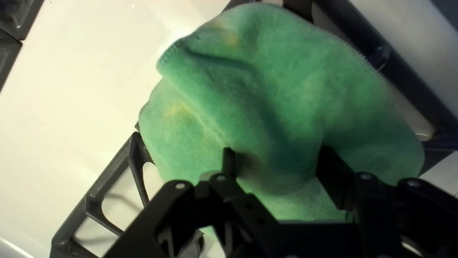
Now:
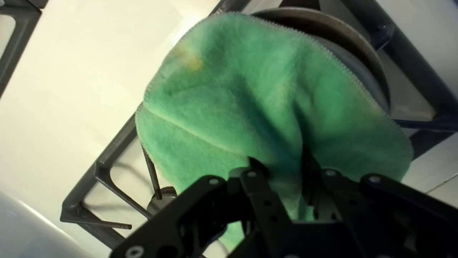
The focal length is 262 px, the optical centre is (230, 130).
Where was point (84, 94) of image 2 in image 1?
[72, 125]
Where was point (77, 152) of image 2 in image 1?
[66, 186]
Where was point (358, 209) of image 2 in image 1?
on the gripper
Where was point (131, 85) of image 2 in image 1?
[122, 115]
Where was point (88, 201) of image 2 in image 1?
[80, 236]
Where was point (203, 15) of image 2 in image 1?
hidden
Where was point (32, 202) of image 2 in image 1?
[18, 240]
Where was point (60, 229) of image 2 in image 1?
out of view
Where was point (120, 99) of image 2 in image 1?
[109, 129]
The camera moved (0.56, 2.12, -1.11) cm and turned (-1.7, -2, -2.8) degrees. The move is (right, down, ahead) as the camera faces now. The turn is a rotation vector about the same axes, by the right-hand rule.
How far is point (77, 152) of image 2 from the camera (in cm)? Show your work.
In image 1: (66, 186)
Lens distortion: small
Without the rotation = (66, 186) rotated by (1.7, 2, 2.8) degrees = (77, 169)
Parallax in y = 169 − 152 = 17 px
Pixels from centre = 169 − 130 = 39 px
Depth = (focal length × move down − pixels from centre × move ahead) ÷ parallax = (262 × 2.12 − 39 × (-1.11)) ÷ 17 = (555.44 − (-43.29)) ÷ 17 = 598.73 ÷ 17 = 35.2 cm
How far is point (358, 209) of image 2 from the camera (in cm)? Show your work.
In image 1: it moves with the camera, so can't triangulate
Depth ≈ 9.3 cm
